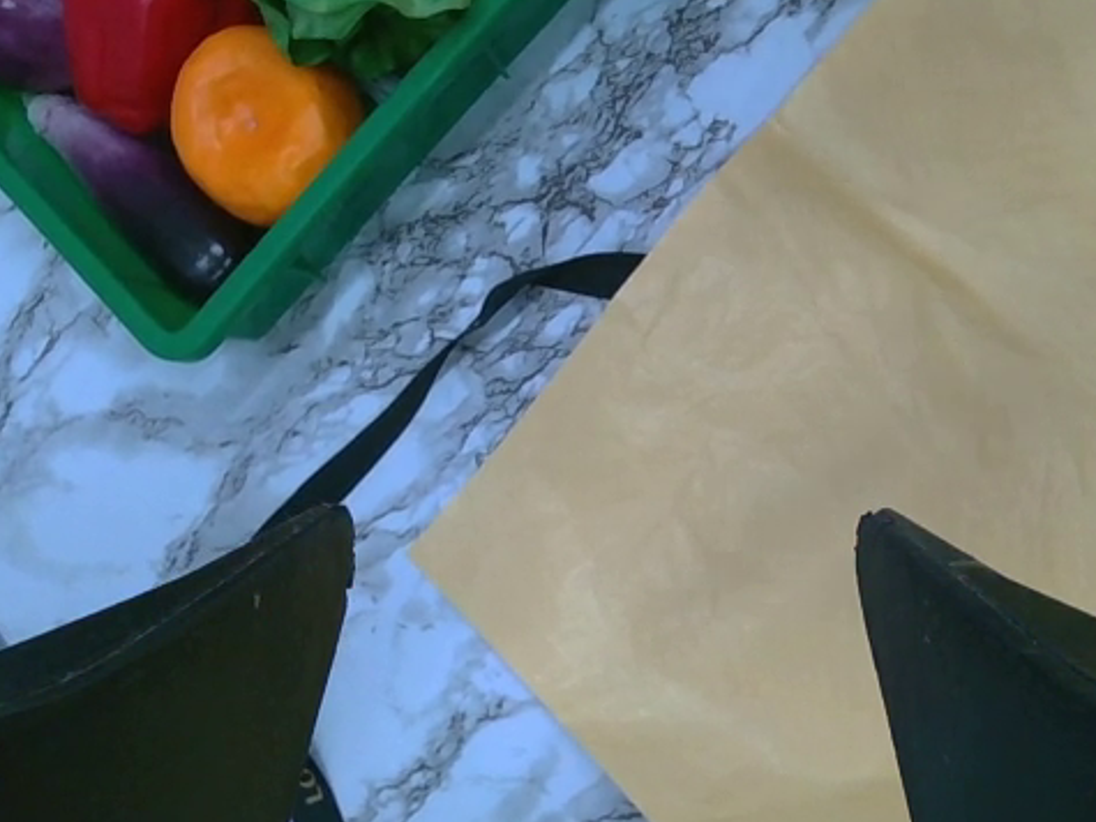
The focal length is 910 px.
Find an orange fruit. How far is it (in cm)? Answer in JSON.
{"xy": [259, 121], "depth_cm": 37.0}
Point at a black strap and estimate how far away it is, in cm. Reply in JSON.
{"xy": [594, 275], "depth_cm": 40.6}
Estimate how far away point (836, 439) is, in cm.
38.3
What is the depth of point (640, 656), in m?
0.386
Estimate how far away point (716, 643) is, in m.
0.381
